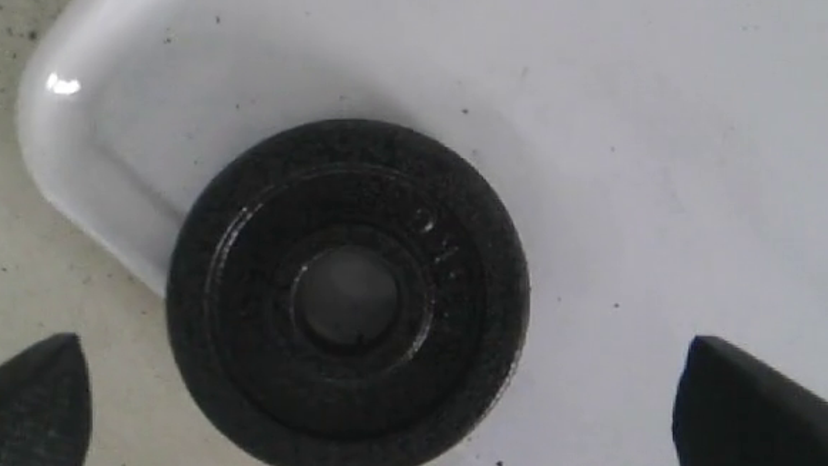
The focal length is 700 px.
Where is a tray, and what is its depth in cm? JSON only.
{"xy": [624, 70], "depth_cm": 18.9}
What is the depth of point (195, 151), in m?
0.198
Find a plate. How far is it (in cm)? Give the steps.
Pixel: (347, 298)
Edge pixels: (169, 267), (524, 332)
Apparent size = sqrt((524 - 169)^2 + (332 - 267)^2) = 361 px
Physical size: about 9.2 cm
Distance = focal length * physical size / apparent size = 700 * 9.2 / 361 = 17.8 cm
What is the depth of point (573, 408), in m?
0.200
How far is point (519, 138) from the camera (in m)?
0.192
